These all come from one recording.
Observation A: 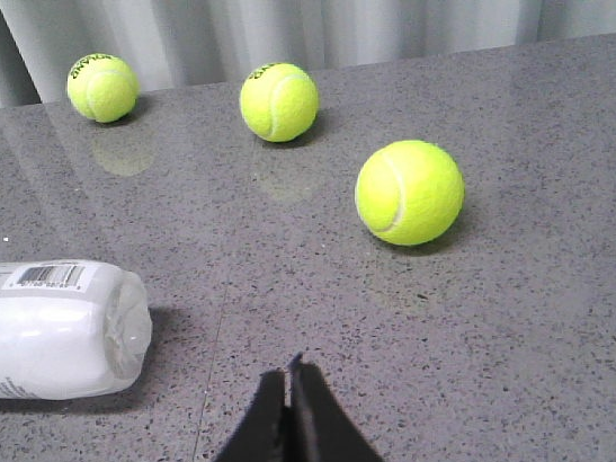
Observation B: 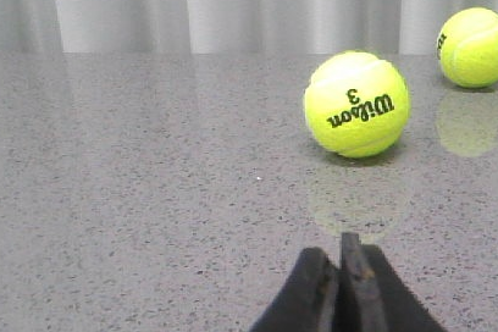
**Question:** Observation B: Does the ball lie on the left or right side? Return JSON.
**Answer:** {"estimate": "right"}

